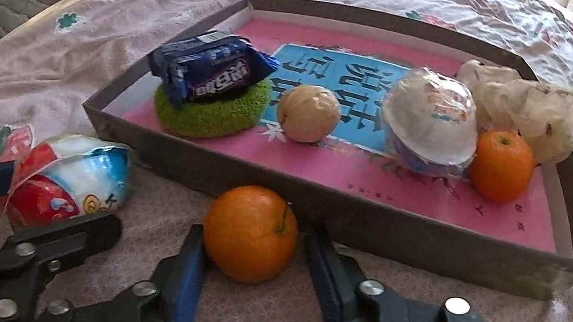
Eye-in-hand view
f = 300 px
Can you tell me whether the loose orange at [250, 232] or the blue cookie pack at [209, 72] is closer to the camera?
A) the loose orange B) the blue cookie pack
A) the loose orange
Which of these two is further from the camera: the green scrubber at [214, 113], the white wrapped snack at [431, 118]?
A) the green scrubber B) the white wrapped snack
A) the green scrubber
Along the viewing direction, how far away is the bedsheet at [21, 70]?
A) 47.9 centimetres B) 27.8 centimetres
B) 27.8 centimetres
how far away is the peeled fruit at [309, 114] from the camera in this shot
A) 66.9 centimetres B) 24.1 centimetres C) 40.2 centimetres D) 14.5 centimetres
D) 14.5 centimetres
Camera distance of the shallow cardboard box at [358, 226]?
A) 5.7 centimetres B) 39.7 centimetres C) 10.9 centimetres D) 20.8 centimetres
C) 10.9 centimetres
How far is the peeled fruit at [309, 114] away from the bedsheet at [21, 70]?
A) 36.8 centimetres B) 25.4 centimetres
A) 36.8 centimetres
